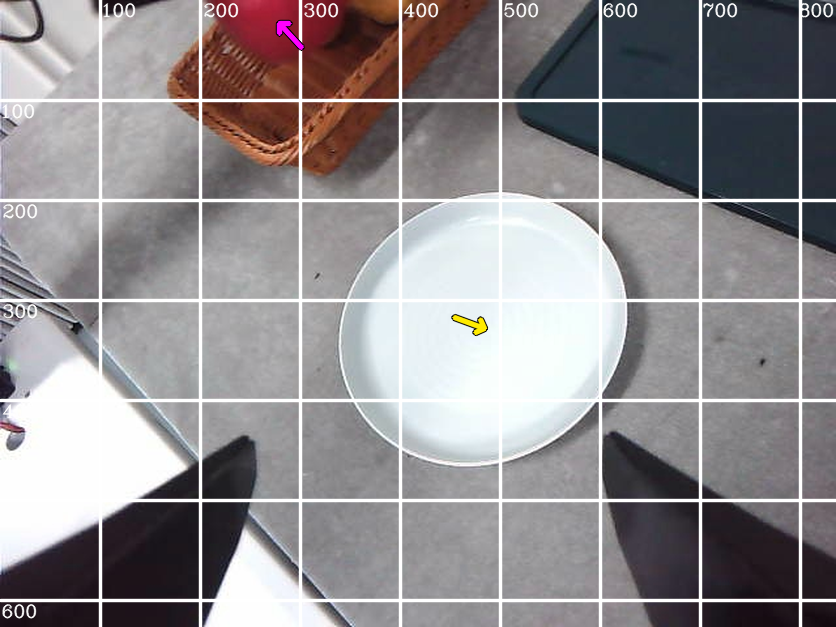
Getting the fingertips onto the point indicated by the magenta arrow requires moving 8.1 cm to the left, 10.2 cm up and 25.2 cm forward.
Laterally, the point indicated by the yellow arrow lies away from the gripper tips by 3.6 cm to the right.
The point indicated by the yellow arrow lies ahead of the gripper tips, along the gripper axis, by 24.9 cm.
